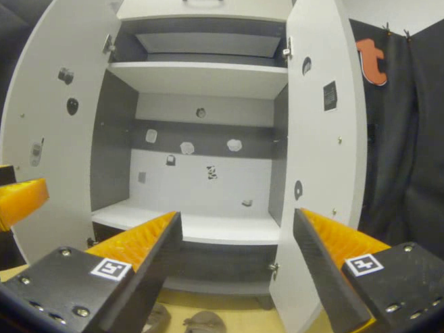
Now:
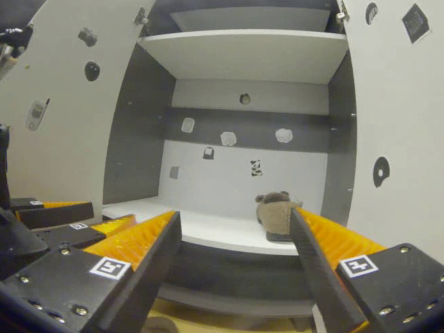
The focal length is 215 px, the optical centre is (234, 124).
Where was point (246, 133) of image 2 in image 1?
[202, 143]
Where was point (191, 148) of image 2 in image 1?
[155, 156]
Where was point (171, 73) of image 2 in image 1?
[135, 88]
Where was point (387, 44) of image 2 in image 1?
[310, 103]
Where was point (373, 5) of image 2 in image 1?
[308, 60]
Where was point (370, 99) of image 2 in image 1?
[296, 135]
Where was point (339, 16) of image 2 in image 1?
[285, 52]
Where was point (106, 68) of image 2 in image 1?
[83, 101]
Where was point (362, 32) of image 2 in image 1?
[297, 82]
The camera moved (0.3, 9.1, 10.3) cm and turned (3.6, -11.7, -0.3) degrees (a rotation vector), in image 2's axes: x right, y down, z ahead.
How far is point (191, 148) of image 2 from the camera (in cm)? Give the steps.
Same point in image 1: (155, 156)
Lens distortion: too large to triangulate
Estimated depth ≈ 64.8 cm
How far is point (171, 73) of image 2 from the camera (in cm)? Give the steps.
Same point in image 1: (135, 88)
Lens distortion: too large to triangulate
Estimated depth ≈ 66.6 cm
